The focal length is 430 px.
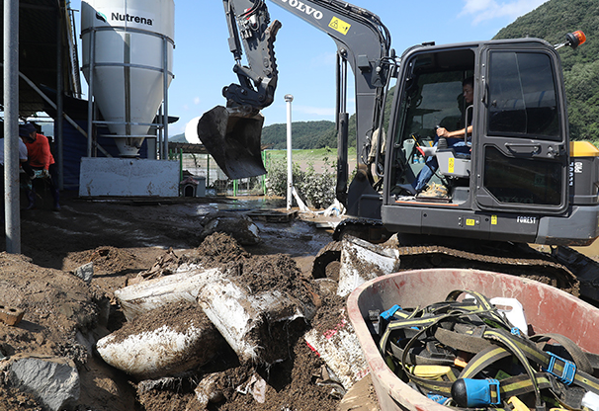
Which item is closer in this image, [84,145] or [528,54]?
[528,54]

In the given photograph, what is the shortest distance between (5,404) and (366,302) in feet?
6.24

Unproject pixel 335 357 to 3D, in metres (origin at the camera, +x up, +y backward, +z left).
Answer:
(-1.04, -2.98, -0.25)

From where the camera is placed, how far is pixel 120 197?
965 centimetres

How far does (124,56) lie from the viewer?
9.88 metres

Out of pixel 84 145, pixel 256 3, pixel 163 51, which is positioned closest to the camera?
pixel 256 3

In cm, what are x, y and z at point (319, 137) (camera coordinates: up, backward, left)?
(986, -6121, -299)

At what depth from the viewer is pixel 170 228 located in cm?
743

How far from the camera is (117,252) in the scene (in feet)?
18.1

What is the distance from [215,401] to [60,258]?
3363 millimetres

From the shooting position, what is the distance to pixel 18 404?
7.00 ft

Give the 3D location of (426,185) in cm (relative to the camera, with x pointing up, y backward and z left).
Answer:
(23, -466, -142)

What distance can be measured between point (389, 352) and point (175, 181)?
8.68 meters

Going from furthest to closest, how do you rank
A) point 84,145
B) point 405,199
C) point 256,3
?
point 84,145 > point 256,3 > point 405,199

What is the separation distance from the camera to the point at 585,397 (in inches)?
73.3

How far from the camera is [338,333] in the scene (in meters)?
3.02

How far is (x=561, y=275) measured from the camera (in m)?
3.99

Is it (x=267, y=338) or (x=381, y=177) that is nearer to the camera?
(x=267, y=338)

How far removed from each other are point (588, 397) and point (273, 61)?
5.97m

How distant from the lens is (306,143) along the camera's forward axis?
75056 mm

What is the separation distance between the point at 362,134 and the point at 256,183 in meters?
13.6

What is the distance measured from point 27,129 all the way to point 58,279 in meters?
4.65

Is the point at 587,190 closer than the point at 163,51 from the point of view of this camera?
Yes
